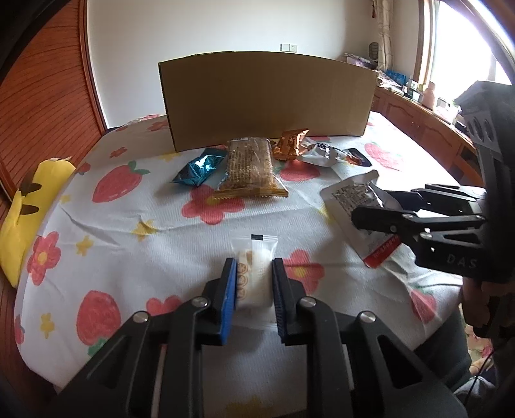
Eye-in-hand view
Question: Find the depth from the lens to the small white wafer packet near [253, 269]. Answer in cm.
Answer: 11.5 cm.

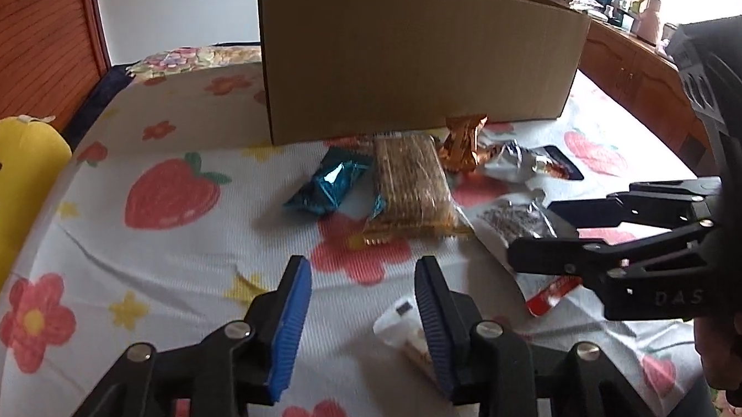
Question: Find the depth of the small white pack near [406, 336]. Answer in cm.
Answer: 14.6 cm.

